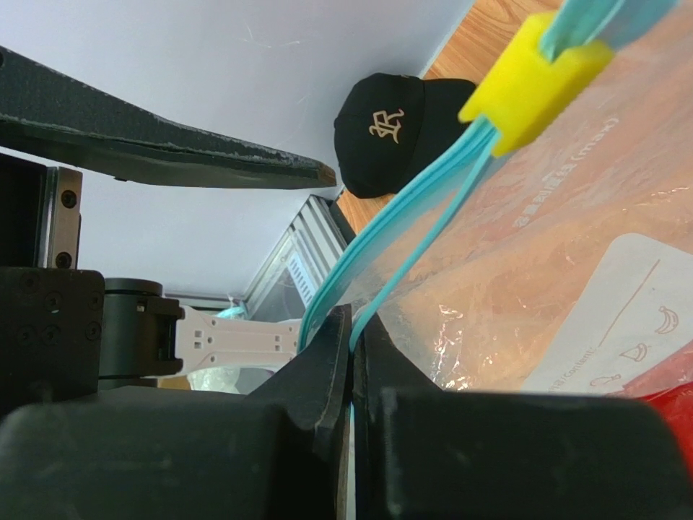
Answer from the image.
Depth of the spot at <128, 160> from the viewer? It's 110mm away.
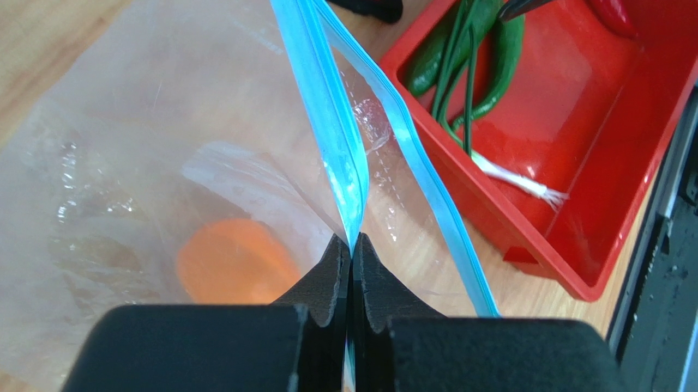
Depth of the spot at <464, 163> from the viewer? It's 276mm away.
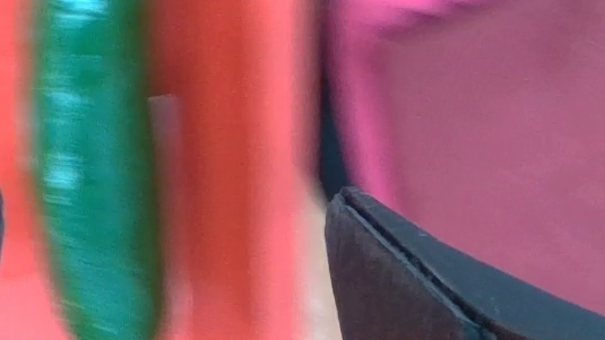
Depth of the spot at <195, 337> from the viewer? It's 304mm away.
